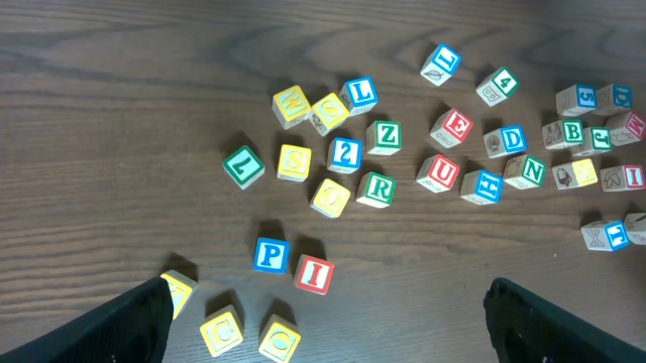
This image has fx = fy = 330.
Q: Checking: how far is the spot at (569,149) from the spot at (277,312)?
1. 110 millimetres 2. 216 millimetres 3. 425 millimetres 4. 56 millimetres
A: 3
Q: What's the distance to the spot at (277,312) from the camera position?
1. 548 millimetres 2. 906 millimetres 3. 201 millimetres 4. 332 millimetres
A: 4
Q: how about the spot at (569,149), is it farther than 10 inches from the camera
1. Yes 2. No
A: 1
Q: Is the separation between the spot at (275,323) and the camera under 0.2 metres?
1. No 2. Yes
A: 1
